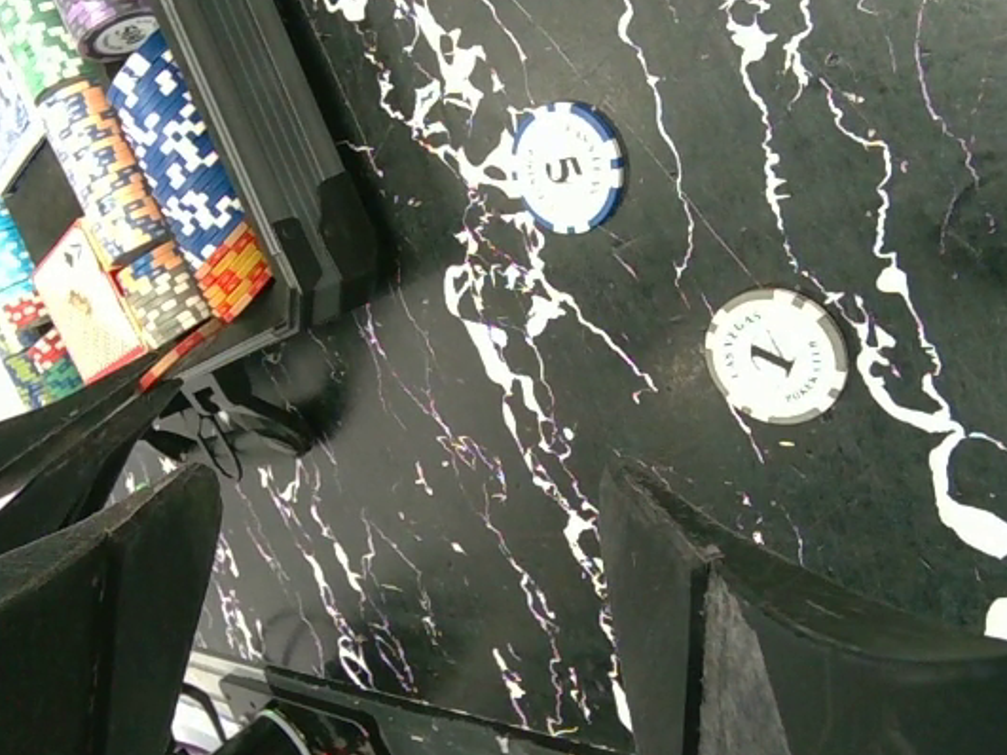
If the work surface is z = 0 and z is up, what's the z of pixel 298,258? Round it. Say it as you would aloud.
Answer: five centimetres
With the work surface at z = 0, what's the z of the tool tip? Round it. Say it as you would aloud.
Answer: thirteen centimetres
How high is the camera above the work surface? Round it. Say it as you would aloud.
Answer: twenty-one centimetres
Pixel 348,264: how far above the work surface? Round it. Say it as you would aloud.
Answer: three centimetres
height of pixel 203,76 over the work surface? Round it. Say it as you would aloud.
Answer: five centimetres
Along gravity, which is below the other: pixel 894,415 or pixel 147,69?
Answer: pixel 894,415
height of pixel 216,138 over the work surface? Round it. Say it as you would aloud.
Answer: five centimetres
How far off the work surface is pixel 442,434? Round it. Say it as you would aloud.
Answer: zero centimetres
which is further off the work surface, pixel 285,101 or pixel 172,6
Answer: pixel 172,6
